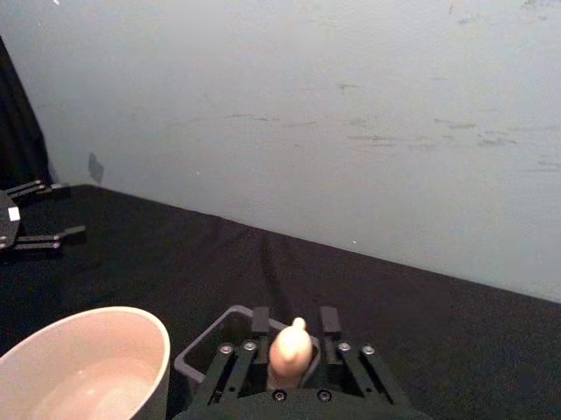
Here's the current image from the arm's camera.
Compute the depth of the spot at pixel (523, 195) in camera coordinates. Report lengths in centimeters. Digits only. 34.9
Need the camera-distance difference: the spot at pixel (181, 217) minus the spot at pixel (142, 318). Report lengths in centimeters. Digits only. 32.9
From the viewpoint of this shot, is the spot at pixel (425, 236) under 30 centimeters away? No
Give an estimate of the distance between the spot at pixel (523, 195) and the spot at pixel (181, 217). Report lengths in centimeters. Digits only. 50.1
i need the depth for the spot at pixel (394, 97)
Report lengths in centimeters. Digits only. 37.9
